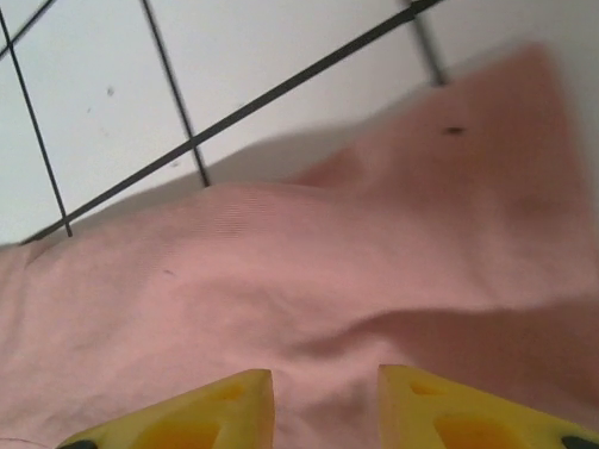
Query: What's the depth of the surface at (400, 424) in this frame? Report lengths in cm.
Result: 6.9 cm
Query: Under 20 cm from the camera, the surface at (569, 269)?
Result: yes
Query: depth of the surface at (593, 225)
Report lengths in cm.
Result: 12.3 cm
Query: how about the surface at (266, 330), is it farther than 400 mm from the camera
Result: no
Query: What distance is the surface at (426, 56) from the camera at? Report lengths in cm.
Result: 14.0 cm
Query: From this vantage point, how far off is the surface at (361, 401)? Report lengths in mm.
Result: 165 mm
